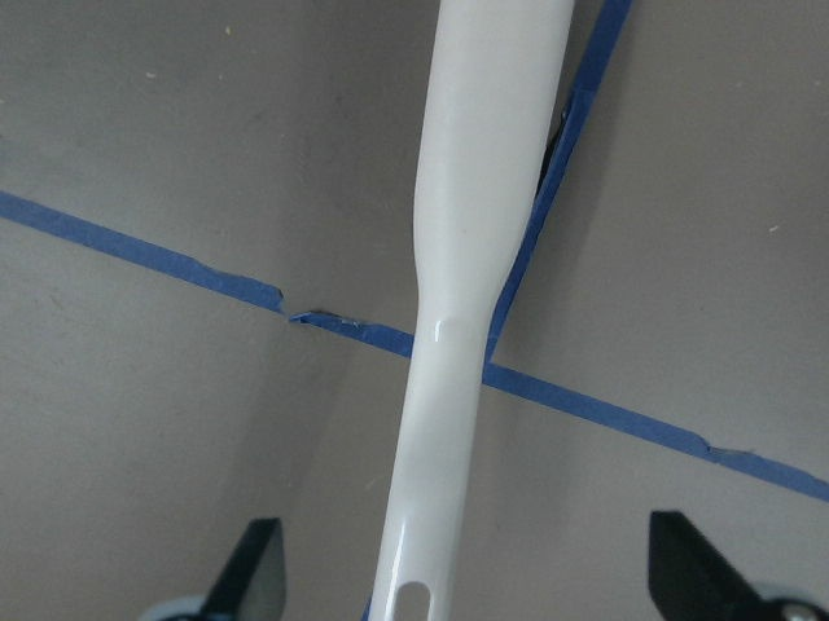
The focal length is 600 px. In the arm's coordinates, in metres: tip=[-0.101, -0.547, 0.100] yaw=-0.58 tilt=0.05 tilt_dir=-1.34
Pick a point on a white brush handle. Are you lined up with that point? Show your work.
White brush handle: at (499, 48)
Spot straight below the gripper: (455, 496)
Error right in the image ≈ 0.015 m
Error up in the image ≈ 0.132 m
Image right, in the arm's axes = (cos(yaw), sin(yaw)) = (cos(-0.58), sin(-0.58)) = (0.836, -0.548)
Image up, in the arm's axes = (-sin(yaw), cos(yaw)) = (0.548, 0.836)
Move = error right × image right + error up × image up = 0.015 × (0.836, -0.548) + 0.132 × (0.548, 0.836) = (0.085, 0.102) m
New position = tip + move = (-0.101, -0.547) + (0.085, 0.102) = (-0.016, -0.445) m
Length of the move = √(0.085² + 0.102²) = 0.133 m
Lined up (within 0.02 m)? 0.133 ≥ 0.02, so no
